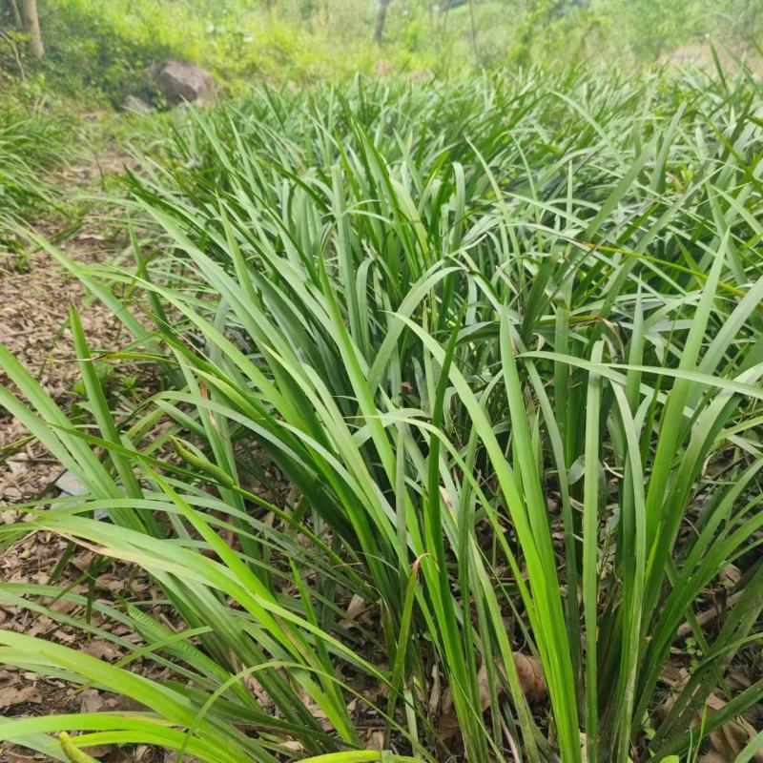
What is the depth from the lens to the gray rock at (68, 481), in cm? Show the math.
Opposite edges: (61, 473), (82, 495)
True size across the view ≈ 8.0 cm
Size in the image = √((82 - 61)² + (495 - 473)²) = 30 px
Focal length ≈ 510 px
Distance from the camera = focal length · true size / size in the image = 510 · 8.0 / 30 = 136.0 cm
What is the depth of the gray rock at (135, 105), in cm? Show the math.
Opposite edges: (124, 101), (151, 110)
True size across the view ≈ 39.2 cm
Size in the image = √((151 - 124)² + (110 - 101)²) = 28 px
Distance from the camera = focal length · true size / size in the image = 510 · 39.2 / 28 = 714.0 cm
